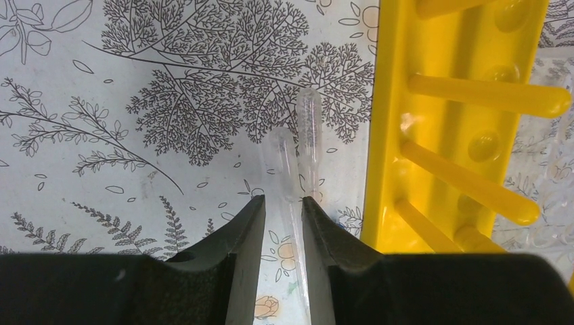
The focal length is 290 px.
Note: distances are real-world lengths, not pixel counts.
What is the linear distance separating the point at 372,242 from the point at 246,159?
0.086 meters

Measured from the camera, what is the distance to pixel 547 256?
0.666ft

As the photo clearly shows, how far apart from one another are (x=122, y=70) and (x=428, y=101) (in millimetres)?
144

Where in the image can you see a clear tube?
(282,159)

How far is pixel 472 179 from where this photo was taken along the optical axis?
0.338 feet

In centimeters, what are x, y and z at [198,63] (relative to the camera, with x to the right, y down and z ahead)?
(-4.2, -4.7, 13.4)

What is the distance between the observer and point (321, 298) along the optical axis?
72 mm

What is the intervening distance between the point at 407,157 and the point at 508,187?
87mm

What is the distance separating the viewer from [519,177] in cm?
17.8

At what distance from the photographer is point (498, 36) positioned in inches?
5.29

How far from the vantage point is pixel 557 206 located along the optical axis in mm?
189

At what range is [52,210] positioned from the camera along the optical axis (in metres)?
0.147

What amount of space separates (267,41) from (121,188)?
0.340 feet

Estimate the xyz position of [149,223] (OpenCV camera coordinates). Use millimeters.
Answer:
(-75, 31, 156)

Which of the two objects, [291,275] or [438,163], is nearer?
[438,163]

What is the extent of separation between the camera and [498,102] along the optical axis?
0.089 m

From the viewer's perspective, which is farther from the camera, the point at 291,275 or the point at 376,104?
the point at 291,275

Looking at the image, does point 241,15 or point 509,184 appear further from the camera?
point 509,184
